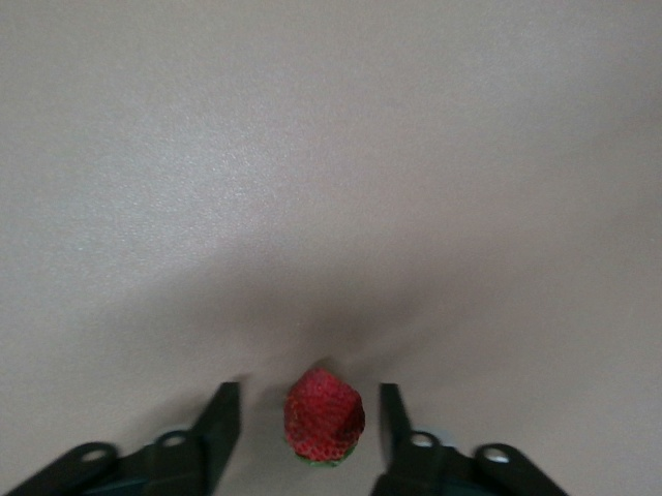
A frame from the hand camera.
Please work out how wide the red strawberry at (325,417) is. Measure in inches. approximately 1.2 in
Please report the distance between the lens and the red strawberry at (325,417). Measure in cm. approximately 14.4 cm
